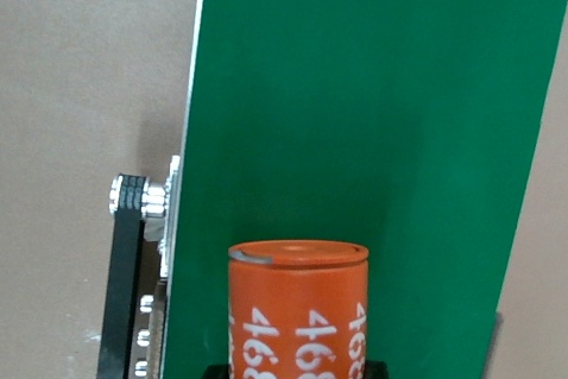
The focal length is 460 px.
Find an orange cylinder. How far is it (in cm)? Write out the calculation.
Location: (296, 291)
Opposite edges: (229, 367), (364, 367)
Span in the image = 364 - 229 = 135 px
Real span ≈ 4.1 cm
Distance = focal length · real span / span in the image = 460 · 4.1 / 135 = 14.0 cm
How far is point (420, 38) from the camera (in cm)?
18.1
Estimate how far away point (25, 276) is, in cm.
22.8
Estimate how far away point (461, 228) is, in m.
0.203
